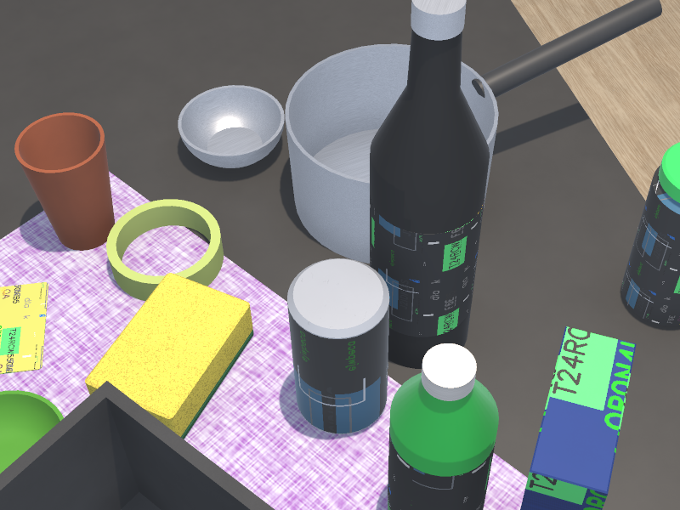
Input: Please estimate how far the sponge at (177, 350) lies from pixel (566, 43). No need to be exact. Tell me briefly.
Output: A straight line from the sponge at (177, 350) to pixel (566, 43) would be 406 mm long.
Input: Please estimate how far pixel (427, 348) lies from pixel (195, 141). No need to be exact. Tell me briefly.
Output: A straight line from pixel (427, 348) to pixel (195, 141) would be 310 mm long.
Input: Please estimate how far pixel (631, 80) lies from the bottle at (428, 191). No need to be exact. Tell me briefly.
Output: A straight line from pixel (631, 80) to the bottle at (428, 191) would be 1571 mm long.
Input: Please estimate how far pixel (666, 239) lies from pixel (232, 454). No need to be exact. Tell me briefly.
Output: A straight line from pixel (666, 239) to pixel (232, 454) would be 340 mm long.
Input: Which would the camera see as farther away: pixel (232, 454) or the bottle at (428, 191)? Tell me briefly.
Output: Looking at pixel (232, 454) and the bottle at (428, 191), the one further back is pixel (232, 454).
